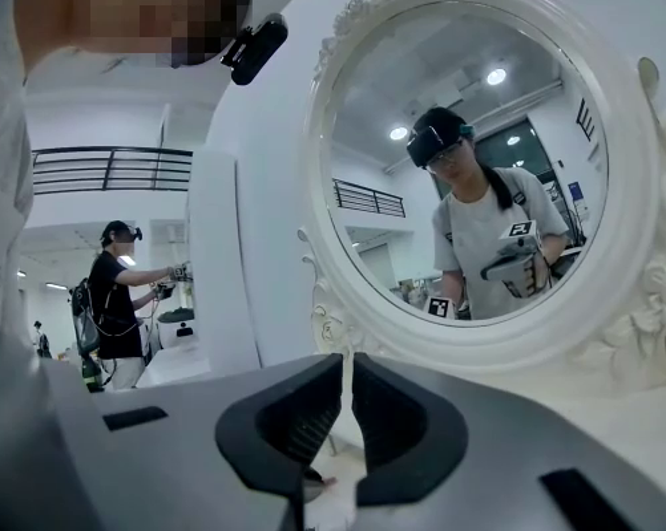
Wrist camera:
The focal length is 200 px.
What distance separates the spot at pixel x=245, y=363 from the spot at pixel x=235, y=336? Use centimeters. 13.9 cm
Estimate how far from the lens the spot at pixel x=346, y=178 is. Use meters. 0.412 m
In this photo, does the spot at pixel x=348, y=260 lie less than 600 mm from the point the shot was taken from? yes
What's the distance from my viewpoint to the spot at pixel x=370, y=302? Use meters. 0.307 m
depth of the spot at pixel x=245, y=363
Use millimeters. 904 mm
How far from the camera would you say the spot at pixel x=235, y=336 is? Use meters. 0.906 m
